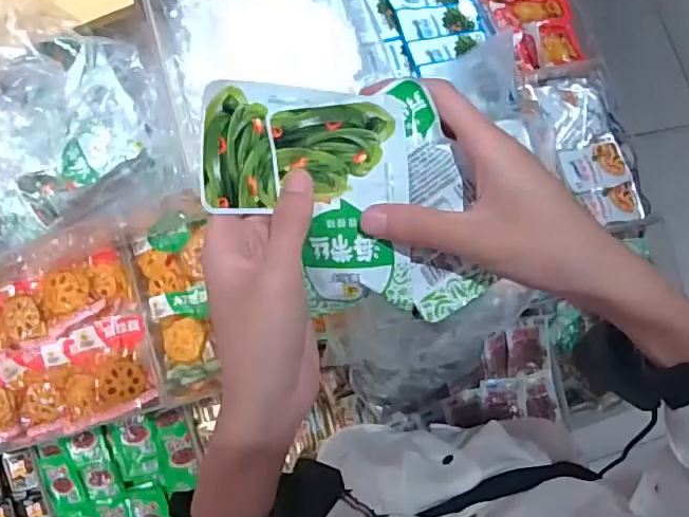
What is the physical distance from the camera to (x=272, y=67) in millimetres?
741

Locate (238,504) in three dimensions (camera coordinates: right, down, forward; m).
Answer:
(-0.059, 0.137, 0.340)

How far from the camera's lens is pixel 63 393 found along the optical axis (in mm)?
746

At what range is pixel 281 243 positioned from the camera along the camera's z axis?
32.6cm

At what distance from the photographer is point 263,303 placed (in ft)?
1.054

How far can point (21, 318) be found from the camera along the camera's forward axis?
74.1 cm

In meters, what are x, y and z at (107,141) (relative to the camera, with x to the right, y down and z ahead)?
(-0.245, -0.128, 0.640)

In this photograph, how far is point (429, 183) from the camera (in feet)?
1.126

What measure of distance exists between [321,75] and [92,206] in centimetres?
30.5

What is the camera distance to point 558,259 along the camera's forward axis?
0.302 meters

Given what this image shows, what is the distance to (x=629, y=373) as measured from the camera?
360 millimetres

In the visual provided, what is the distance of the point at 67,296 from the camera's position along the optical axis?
74.7 cm

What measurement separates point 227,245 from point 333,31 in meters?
0.497

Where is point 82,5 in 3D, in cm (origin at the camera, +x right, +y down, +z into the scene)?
(-27.6, -28.4, 62.6)
